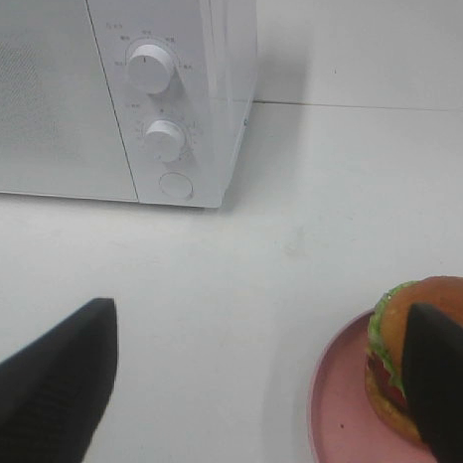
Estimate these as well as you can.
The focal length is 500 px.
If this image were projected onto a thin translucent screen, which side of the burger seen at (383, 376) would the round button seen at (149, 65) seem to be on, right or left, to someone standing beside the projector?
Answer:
Left
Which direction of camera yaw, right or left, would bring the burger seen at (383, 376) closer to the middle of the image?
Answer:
Right
